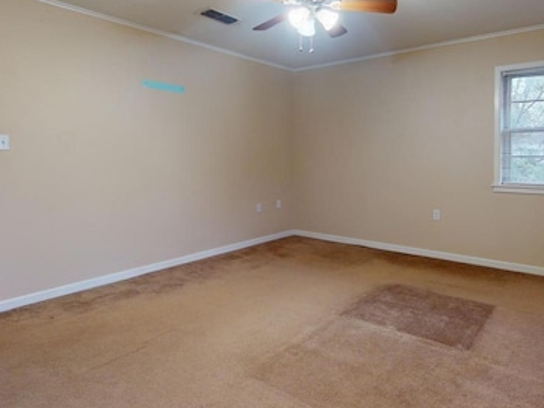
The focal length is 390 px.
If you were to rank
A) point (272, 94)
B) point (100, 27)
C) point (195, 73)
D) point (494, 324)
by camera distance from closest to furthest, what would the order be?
point (494, 324), point (100, 27), point (195, 73), point (272, 94)

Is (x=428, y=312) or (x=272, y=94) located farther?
(x=272, y=94)

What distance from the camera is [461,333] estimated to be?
2723 millimetres

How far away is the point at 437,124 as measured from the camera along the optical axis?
14.3ft

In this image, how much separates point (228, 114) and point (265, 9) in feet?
5.65

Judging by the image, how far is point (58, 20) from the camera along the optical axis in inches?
129

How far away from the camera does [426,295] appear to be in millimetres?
3418

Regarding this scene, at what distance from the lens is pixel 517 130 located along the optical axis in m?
3.88

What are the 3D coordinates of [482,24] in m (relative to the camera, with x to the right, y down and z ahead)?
(2.09, -1.77, 3.55)

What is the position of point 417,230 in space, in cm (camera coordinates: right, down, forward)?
(177, 30, 467)

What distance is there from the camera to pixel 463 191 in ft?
14.0

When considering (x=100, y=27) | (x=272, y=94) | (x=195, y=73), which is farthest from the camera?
(x=272, y=94)

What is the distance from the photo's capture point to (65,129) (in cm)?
347

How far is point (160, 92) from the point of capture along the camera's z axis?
4.10 meters

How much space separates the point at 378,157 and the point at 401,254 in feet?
4.03

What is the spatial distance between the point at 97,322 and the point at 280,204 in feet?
10.4

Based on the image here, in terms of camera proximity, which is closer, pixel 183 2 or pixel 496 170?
pixel 183 2

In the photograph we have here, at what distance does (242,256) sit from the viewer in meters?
4.82

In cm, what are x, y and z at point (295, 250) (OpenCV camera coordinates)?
(31, 56, 506)

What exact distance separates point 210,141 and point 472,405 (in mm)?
3646

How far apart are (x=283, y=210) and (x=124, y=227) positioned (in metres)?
2.44

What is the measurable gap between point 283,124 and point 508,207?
3.10m
